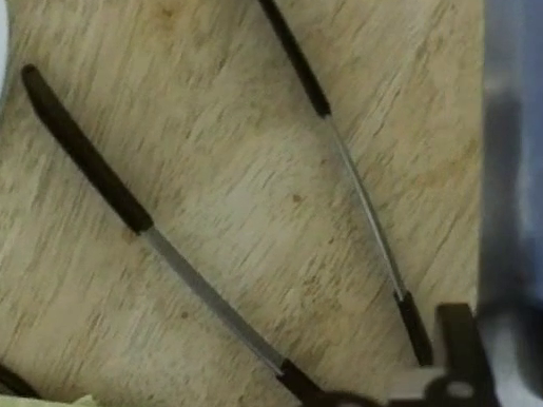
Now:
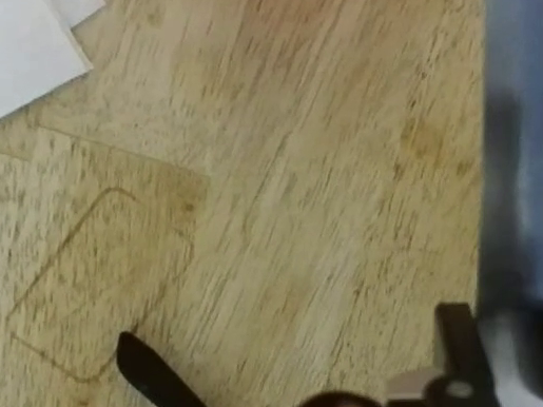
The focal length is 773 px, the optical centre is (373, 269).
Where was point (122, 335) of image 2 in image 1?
out of view
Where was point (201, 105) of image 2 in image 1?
out of view
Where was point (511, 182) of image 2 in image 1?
moved
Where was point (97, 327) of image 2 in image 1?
out of view
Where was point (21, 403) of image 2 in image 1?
out of view
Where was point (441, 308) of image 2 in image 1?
on the gripper
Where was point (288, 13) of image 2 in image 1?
out of view
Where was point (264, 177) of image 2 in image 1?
out of view
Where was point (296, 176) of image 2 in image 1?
out of view
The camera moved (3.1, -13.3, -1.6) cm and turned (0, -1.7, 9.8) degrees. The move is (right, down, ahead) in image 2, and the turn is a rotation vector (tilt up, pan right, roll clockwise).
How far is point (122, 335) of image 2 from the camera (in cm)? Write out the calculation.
Match in image 1: out of view, so can't triangulate
Depth by eye ≈ 29.4 cm
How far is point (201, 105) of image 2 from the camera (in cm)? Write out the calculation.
Match in image 1: out of view, so can't triangulate
Depth by eye ≈ 28.2 cm
